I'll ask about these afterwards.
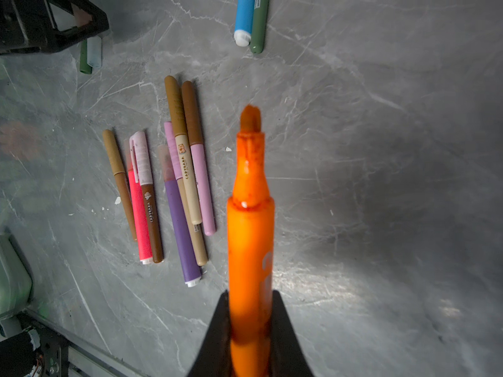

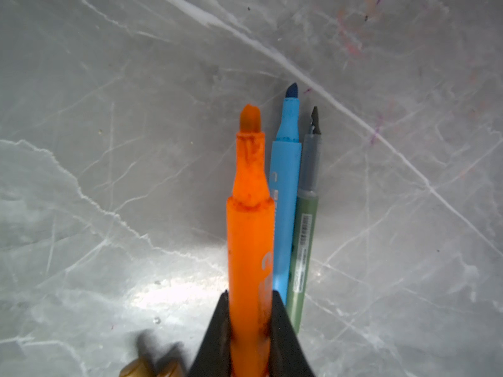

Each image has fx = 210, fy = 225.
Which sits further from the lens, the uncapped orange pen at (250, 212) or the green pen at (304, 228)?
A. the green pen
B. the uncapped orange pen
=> A
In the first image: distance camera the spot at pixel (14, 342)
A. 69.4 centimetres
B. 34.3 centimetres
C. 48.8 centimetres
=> B
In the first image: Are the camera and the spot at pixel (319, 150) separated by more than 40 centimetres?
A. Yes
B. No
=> B
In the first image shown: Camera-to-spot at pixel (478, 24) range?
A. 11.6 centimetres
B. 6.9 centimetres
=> A
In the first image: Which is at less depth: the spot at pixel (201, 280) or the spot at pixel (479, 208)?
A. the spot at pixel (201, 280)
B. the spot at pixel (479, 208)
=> B
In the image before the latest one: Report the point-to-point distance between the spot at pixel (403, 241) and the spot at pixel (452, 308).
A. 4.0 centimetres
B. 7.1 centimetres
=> A
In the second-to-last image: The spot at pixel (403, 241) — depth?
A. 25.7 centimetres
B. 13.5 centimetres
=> B
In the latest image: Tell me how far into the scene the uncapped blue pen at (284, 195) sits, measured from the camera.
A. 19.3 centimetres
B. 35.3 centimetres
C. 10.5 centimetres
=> C
